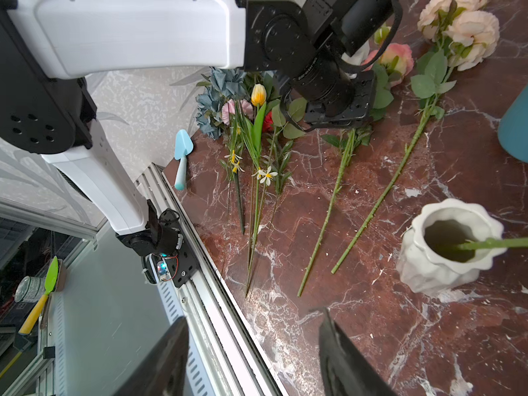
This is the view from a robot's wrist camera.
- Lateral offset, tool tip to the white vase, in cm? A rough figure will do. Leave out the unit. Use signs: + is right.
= +15
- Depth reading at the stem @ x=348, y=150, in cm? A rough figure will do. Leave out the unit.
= 41
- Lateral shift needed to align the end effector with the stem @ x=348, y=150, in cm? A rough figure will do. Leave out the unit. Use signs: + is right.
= +17
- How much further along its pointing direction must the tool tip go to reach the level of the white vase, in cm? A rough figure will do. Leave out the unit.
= 8
